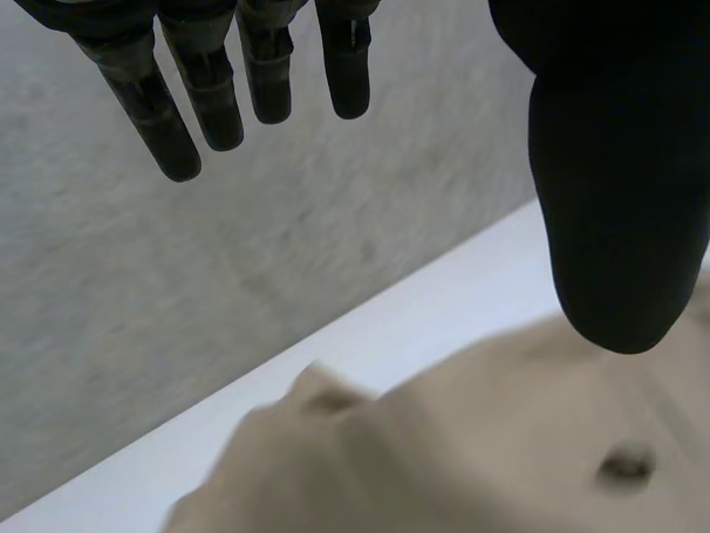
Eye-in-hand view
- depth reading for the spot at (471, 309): 56 cm
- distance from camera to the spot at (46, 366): 55 cm
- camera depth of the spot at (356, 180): 73 cm
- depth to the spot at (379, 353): 55 cm
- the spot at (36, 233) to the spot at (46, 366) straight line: 16 cm
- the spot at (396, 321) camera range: 61 cm
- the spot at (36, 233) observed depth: 53 cm
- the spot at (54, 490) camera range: 55 cm
